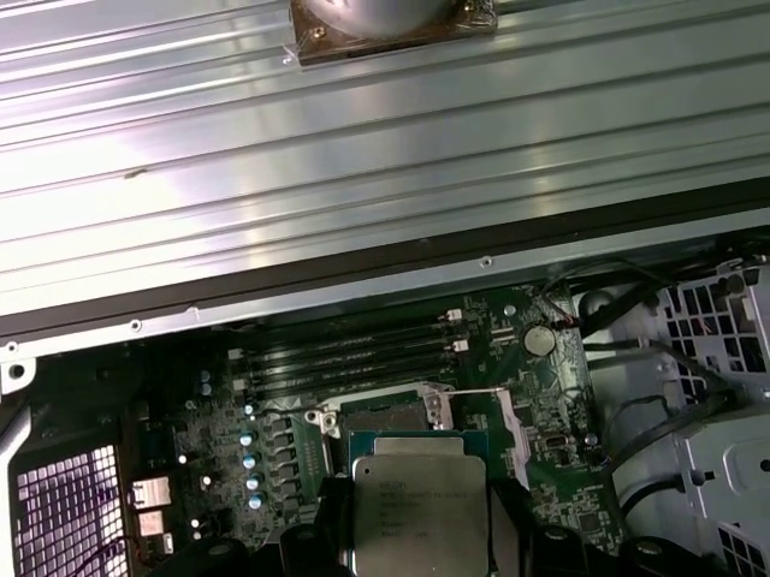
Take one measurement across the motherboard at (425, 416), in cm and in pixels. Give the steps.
Physical size ≈ 28.7 cm
Edges: (175, 414), (596, 419)
Size in the image = √((596 - 175)² + (419 - 414)²) = 421 px
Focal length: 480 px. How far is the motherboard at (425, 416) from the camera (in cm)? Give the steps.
Distance = focal length × physical size / size in the image = 480 × 28.7 / 421 = 32.7 cm
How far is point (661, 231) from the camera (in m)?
0.182
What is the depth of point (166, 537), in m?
0.303
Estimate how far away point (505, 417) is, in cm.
31.9
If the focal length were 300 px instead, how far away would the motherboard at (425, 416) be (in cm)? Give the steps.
Distance = focal length × physical size / size in the image = 300 × 28.7 / 421 = 20.5 cm
